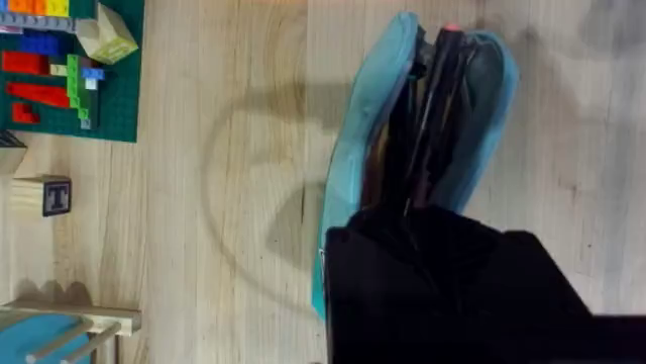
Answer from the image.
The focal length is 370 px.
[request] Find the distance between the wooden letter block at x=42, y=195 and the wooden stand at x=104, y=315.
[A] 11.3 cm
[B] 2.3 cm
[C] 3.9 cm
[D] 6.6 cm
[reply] A
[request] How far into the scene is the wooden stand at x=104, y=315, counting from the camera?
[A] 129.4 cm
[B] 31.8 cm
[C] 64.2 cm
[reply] B
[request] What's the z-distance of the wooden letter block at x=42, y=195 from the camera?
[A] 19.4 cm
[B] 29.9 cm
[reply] B
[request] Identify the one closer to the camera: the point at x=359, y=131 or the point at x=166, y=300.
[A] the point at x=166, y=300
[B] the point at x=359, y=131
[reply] B
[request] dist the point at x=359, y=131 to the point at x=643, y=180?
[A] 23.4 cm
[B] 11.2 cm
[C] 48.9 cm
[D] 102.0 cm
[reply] A
